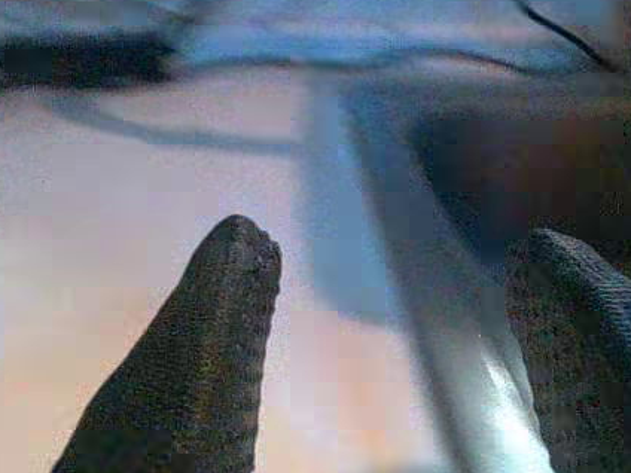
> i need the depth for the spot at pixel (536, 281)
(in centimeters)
9 centimeters
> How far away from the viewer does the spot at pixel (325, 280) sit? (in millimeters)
222 millimeters
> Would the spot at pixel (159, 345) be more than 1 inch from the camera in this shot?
Yes
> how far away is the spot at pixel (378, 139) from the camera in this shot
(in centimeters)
37 centimeters
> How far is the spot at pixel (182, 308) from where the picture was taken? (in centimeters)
8 centimeters
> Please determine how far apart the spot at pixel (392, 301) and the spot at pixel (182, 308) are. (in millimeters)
138 millimeters
